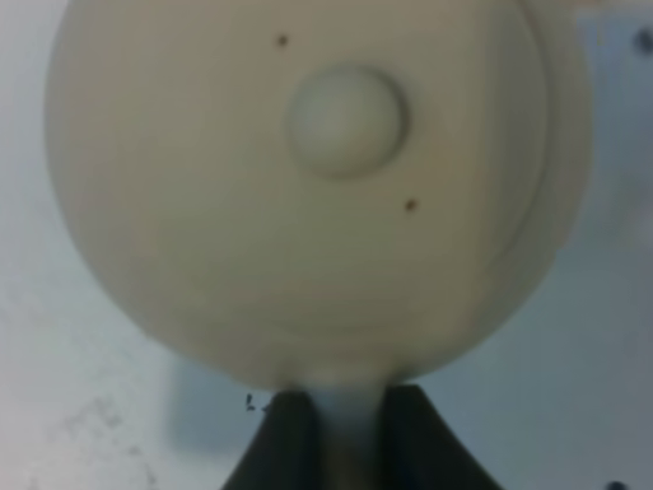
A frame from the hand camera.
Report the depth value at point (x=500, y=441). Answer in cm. about 19.4 centimetres
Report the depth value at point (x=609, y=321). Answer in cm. about 19.8 centimetres
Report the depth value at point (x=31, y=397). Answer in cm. about 19.3 centimetres
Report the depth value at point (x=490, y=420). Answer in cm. about 19.4 centimetres
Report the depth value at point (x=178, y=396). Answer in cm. about 19.3 centimetres
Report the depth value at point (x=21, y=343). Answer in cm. about 19.4 centimetres
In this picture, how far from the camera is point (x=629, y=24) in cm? about 20.6 centimetres
